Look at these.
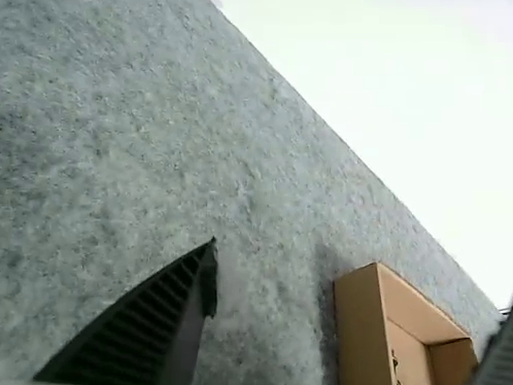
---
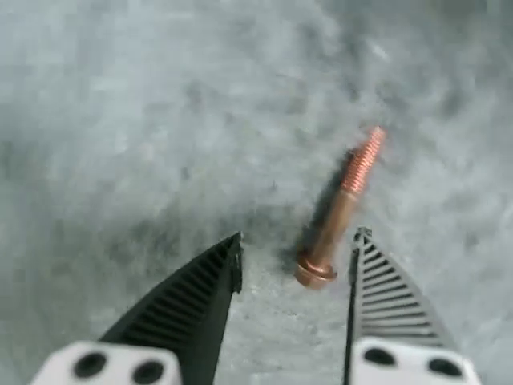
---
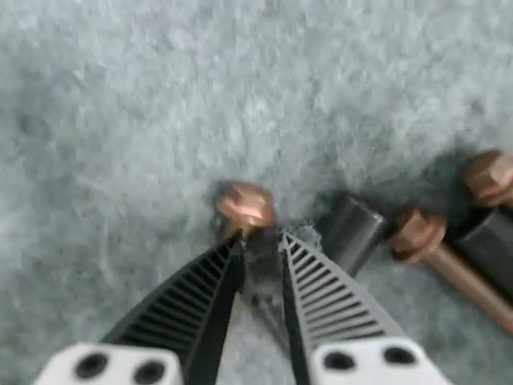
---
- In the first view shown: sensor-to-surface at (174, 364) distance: 10 centimeters
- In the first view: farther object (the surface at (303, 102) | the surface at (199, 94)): the surface at (303, 102)
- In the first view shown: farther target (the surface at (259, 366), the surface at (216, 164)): the surface at (216, 164)
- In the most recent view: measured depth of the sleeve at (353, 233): 11 centimeters
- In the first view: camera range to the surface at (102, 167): 23 centimeters
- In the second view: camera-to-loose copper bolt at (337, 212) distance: 15 centimeters
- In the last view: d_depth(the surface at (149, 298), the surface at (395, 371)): 3 centimeters
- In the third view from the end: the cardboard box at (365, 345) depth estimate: 31 centimeters
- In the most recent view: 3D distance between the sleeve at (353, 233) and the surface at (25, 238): 13 centimeters
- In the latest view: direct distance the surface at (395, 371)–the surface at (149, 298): 6 centimeters
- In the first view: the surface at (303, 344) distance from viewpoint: 29 centimeters
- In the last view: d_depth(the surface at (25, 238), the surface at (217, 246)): 3 centimeters
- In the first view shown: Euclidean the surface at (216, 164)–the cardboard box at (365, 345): 15 centimeters
